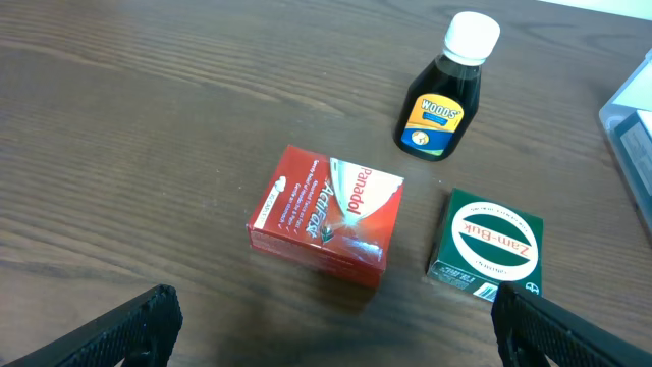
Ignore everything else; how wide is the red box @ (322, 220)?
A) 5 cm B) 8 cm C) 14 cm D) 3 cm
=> B
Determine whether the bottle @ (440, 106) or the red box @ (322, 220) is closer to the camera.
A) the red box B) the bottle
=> A
